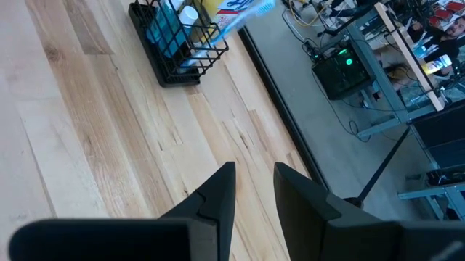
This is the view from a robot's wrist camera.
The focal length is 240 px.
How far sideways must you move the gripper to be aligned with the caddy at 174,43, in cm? 9.8 cm left
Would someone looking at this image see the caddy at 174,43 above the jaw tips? yes
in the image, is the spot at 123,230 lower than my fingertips yes
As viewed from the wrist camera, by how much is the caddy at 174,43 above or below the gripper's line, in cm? 5.5 cm up
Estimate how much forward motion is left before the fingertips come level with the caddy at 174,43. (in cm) 28.5 cm
